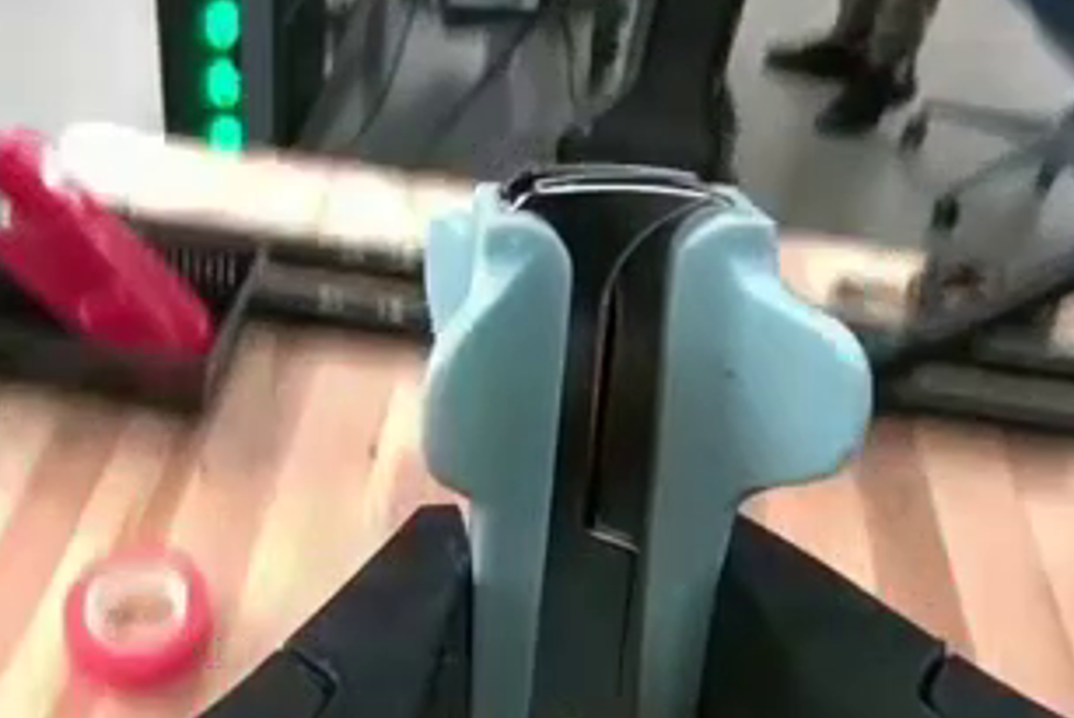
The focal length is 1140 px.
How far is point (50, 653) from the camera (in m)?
0.497
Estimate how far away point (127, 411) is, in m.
0.618
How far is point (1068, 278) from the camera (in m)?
0.649
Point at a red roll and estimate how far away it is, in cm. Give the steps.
Pixel: (141, 621)
Opposite edges: (64, 633), (209, 608)
Span in the image = sqrt((209 - 64)^2 + (633 - 608)^2) = 147 px
Real span ≈ 6.1 cm
Distance from the camera = focal length * real span / span in the image = 1140 * 6.1 / 147 = 47.3 cm
